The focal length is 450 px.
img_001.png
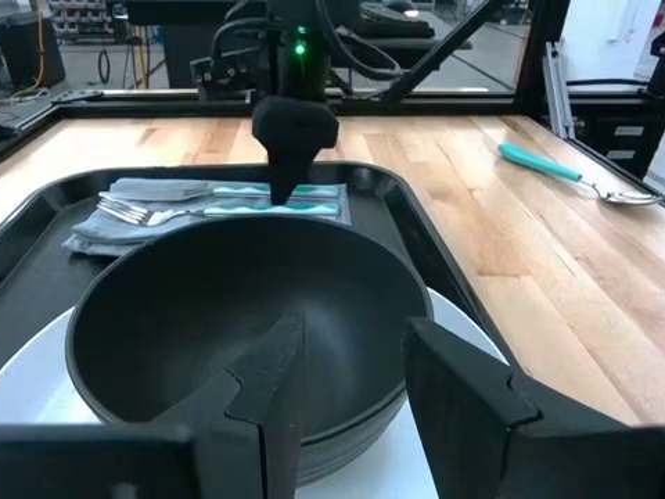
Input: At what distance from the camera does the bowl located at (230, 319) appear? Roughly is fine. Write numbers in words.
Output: two hundred fifty-nine millimetres
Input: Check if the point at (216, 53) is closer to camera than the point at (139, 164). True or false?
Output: true
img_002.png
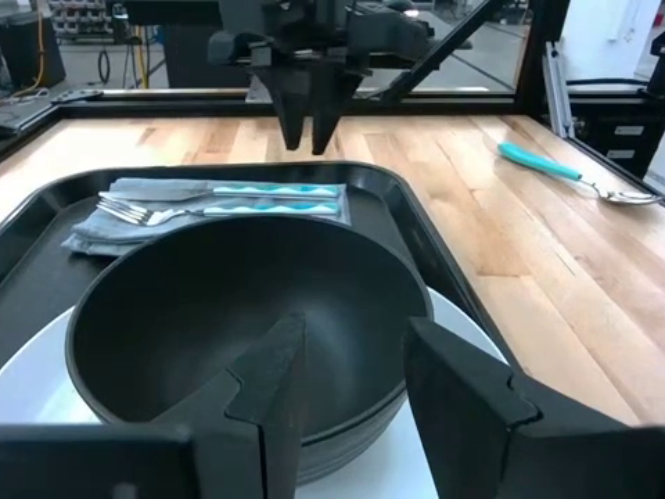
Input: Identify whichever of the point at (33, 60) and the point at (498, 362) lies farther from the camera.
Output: the point at (33, 60)
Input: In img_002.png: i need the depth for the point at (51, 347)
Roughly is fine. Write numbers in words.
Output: two hundred thirty-eight millimetres
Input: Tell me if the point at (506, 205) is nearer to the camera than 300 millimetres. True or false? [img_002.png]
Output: false
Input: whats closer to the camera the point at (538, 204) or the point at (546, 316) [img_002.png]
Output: the point at (546, 316)
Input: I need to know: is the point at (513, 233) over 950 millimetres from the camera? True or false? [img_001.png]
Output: false
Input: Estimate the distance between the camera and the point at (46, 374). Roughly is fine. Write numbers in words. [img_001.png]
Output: two hundred twenty-seven millimetres
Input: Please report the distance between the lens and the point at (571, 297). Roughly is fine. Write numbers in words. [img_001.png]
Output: three hundred thirty-five millimetres
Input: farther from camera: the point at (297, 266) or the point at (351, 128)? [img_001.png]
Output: the point at (351, 128)
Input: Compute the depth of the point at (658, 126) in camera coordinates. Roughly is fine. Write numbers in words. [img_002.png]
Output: seven hundred thirty-two millimetres
